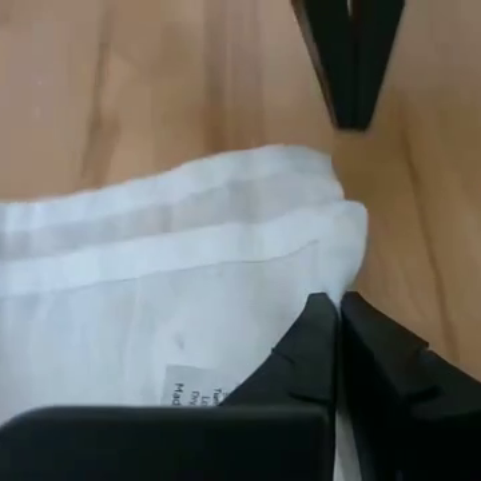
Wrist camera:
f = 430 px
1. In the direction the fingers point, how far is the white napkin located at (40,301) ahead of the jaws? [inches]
1.0
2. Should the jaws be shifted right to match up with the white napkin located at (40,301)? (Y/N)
N
